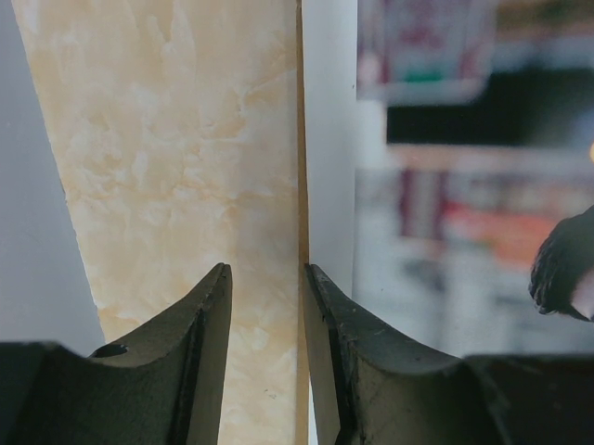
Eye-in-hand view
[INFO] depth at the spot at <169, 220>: 18 centimetres
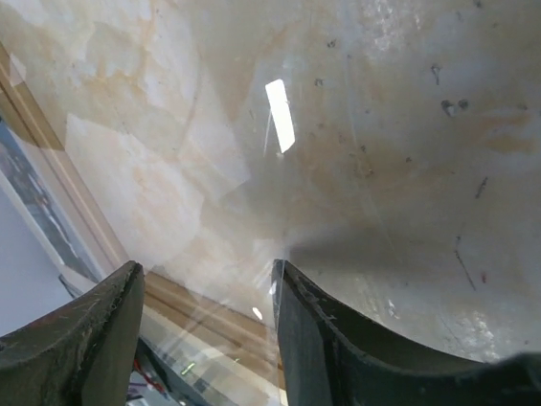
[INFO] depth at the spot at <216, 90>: 12 centimetres
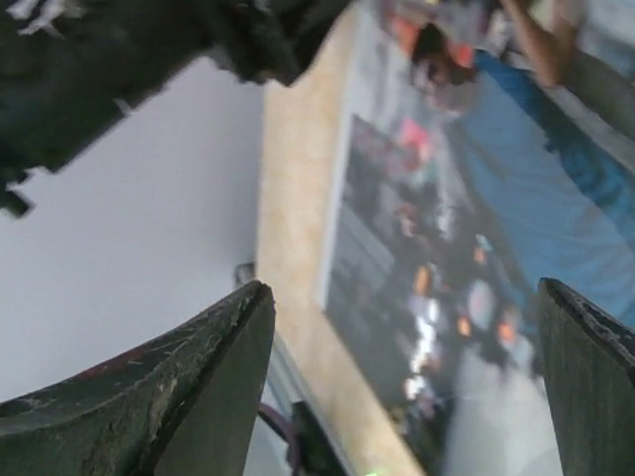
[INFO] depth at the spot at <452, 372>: 32 centimetres
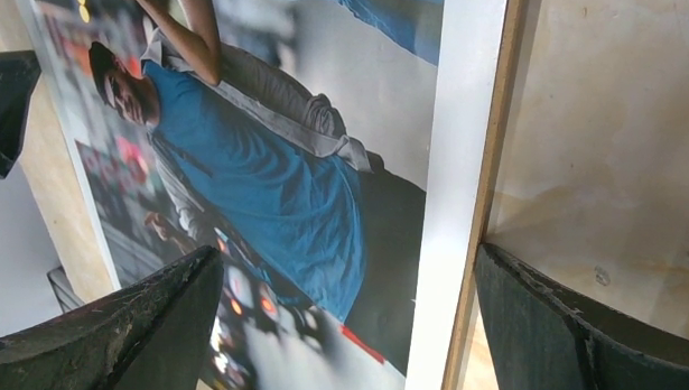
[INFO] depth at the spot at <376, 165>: 16 centimetres
